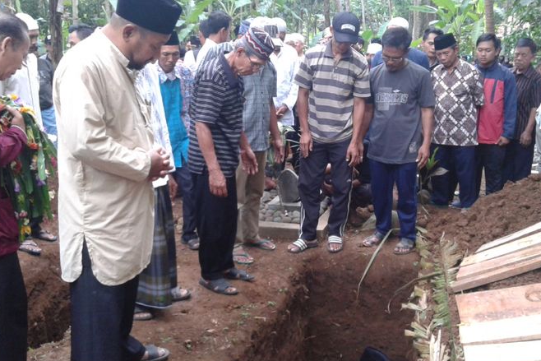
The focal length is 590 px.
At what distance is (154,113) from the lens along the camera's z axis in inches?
156

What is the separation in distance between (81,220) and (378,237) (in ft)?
12.0

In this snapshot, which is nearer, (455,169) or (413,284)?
(413,284)

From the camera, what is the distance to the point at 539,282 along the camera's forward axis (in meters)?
3.66

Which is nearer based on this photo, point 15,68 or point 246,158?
point 15,68

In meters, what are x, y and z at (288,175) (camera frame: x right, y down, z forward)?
(0.20, -0.05, 6.48)

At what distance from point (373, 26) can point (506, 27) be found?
15.2 metres

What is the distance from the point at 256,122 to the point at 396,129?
4.12 feet

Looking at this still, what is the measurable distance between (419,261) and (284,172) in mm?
1841

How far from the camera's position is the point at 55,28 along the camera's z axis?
7236mm

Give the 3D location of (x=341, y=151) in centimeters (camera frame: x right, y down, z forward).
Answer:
(64, -26, 534)

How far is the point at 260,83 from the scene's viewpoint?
5.09 meters

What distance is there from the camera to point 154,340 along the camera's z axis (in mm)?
3823

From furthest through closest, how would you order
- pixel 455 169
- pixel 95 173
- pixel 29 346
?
1. pixel 455 169
2. pixel 29 346
3. pixel 95 173

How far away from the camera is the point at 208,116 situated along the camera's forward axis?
415 centimetres

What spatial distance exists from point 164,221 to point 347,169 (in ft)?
7.42

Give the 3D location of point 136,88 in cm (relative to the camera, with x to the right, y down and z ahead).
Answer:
(-63, -43, 276)

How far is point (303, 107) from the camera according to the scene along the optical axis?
5397 millimetres

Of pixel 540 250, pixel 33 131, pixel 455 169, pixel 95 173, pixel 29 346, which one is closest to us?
pixel 95 173

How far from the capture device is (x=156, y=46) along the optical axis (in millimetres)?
2642

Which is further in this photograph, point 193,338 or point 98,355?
point 193,338

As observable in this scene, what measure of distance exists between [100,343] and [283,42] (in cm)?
655

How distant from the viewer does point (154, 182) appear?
3497 millimetres
